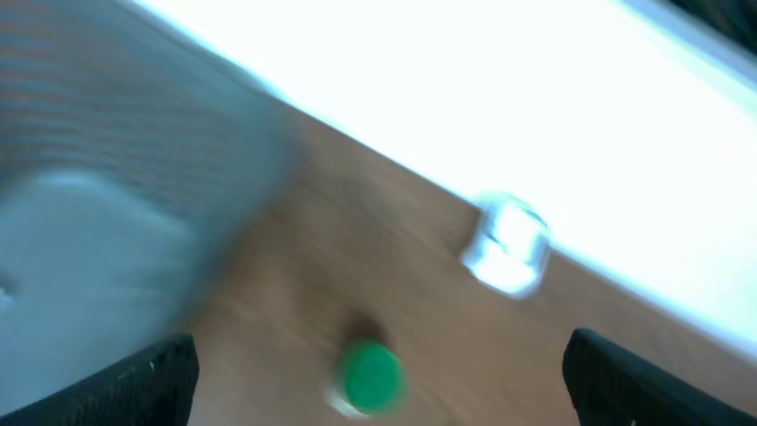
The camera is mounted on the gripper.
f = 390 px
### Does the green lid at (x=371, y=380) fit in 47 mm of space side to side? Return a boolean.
False

